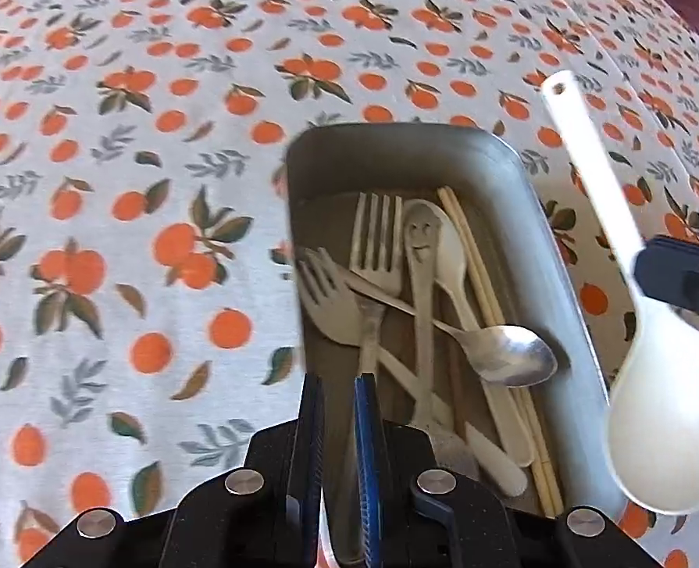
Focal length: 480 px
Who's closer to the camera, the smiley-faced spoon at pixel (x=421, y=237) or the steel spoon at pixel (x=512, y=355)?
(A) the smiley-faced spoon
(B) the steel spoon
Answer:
B
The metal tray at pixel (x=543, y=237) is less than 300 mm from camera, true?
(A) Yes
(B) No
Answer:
A
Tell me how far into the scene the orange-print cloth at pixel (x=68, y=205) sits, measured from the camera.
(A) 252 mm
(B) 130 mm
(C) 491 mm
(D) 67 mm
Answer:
A
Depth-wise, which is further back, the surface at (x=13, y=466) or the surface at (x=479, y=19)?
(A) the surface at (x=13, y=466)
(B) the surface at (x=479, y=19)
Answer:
B
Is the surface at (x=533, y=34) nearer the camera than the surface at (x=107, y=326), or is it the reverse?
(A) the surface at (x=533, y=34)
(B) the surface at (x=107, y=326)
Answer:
B
